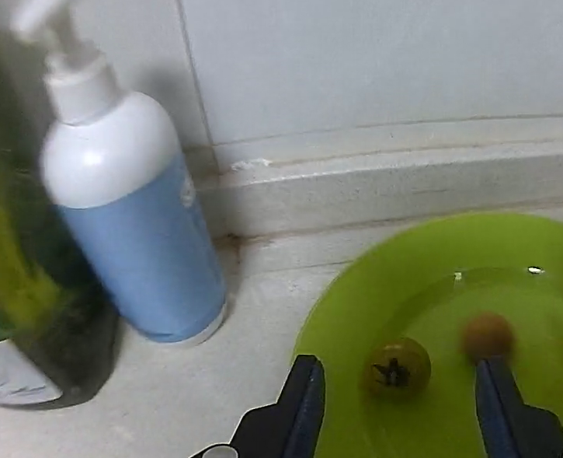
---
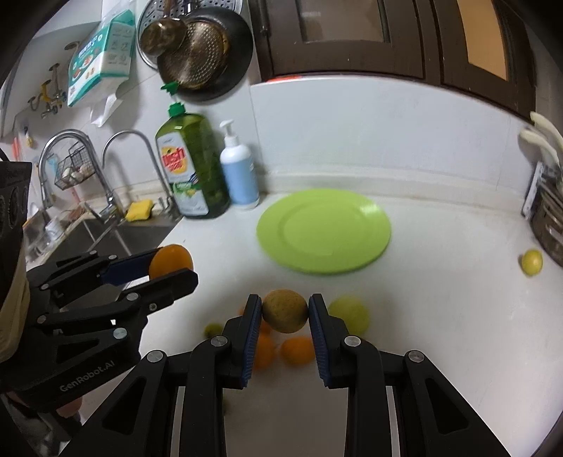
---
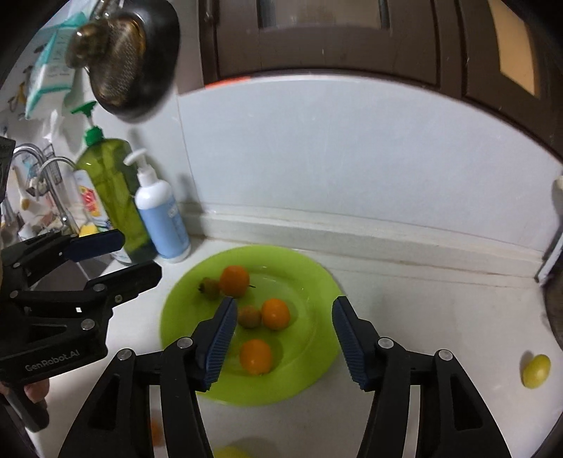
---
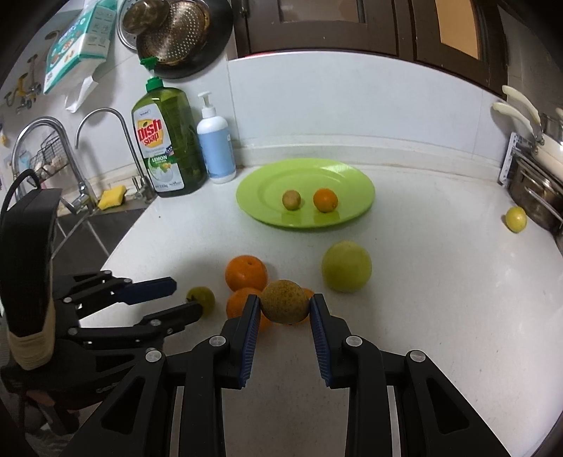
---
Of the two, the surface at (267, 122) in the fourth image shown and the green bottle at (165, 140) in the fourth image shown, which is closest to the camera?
The green bottle at (165, 140) in the fourth image shown is closer to the camera.

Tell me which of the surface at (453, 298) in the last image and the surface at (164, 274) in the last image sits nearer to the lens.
The surface at (453, 298) in the last image is the nearer one.

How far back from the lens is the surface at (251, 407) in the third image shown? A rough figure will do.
The surface at (251, 407) in the third image shown sits about 17 cm away.

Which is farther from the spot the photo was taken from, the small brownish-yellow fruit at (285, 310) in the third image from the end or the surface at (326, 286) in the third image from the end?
The farther one is the surface at (326, 286) in the third image from the end.

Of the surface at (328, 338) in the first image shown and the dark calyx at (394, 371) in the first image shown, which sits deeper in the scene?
the surface at (328, 338) in the first image shown

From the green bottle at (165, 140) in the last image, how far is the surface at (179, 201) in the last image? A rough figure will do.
About 12 cm, straight-line.

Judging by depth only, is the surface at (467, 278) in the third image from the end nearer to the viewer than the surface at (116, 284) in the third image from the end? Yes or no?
No.

